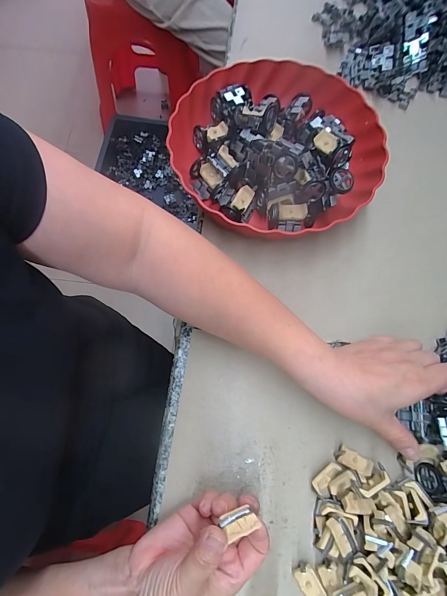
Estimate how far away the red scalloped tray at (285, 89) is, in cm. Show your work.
Edges: (167, 148), (387, 148)
Actual size ~ 26.7 cm
Apparent size = 387 - 167 = 220 px
Focal length ~ 300 px
Distance from the camera = focal length * actual size / apparent size = 300 * 26.7 / 220 = 36.4 cm
